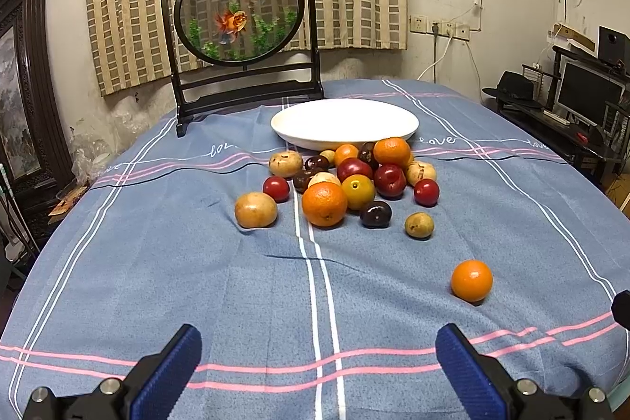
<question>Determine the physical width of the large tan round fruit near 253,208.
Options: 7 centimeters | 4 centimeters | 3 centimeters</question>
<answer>4 centimeters</answer>
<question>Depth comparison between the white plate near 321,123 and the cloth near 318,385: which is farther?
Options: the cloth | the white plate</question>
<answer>the white plate</answer>
